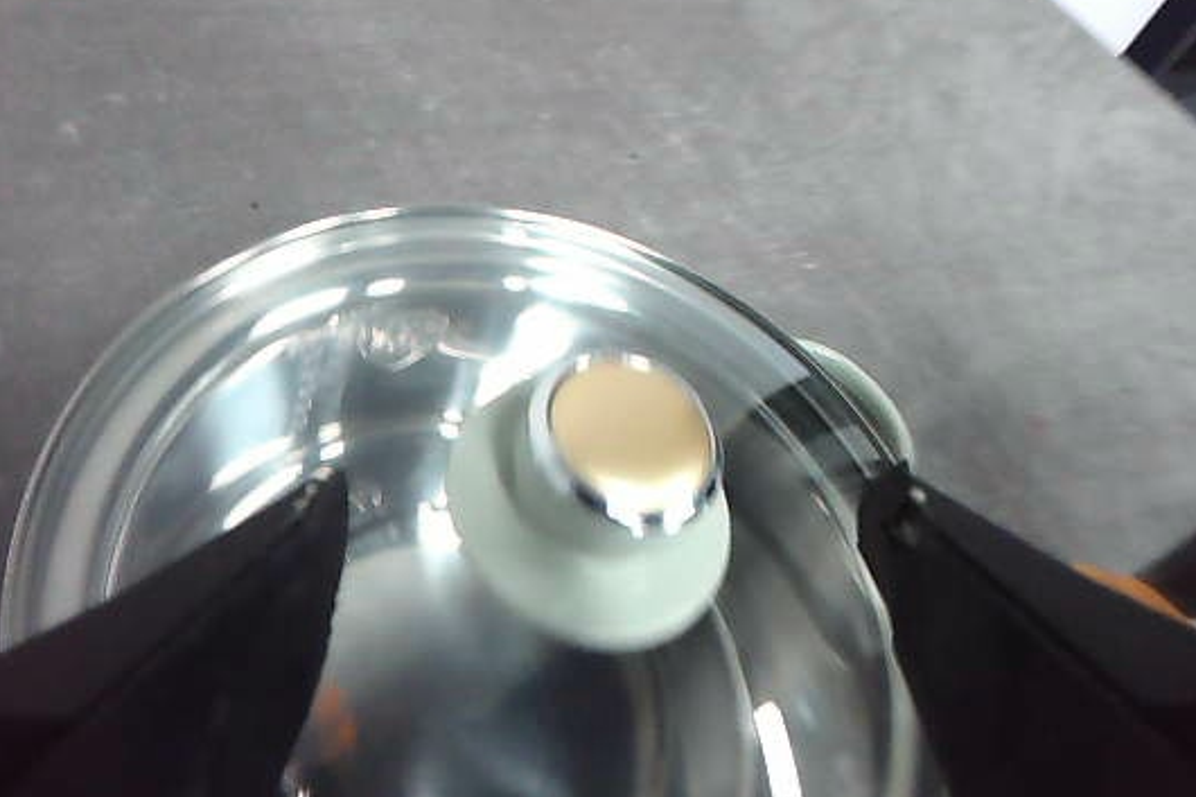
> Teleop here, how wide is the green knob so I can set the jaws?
Roughly 2.3 in
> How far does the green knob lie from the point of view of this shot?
Roughly 8.4 in
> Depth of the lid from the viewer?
Roughly 12.0 in
